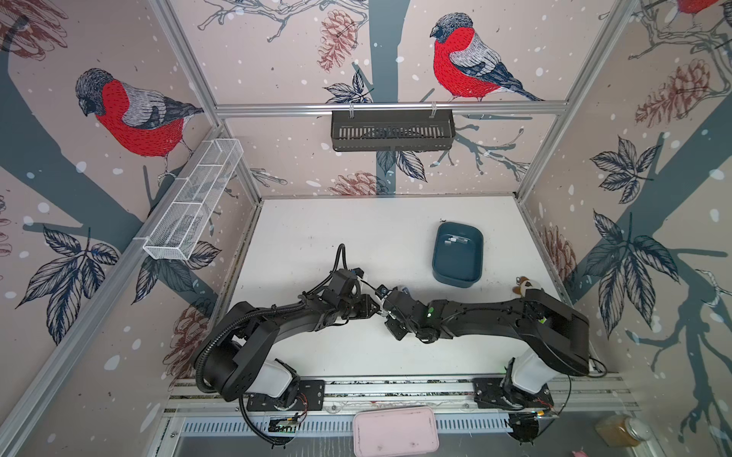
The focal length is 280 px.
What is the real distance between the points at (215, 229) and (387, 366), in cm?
73.9
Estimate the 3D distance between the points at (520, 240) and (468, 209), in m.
0.235
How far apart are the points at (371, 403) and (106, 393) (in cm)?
59.4
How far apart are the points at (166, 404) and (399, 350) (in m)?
0.648
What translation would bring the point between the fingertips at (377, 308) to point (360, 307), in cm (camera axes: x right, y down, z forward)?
-4.9, -3.2, -9.1
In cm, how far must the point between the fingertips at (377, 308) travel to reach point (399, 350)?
14.0
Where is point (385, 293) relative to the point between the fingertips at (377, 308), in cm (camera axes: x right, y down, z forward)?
2.1, -7.8, -11.7
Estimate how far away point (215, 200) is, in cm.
79.8
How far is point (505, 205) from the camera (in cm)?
120.5
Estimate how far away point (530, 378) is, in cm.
58.4
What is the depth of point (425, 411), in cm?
70.3
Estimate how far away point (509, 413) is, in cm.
72.2
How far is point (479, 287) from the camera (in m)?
0.949
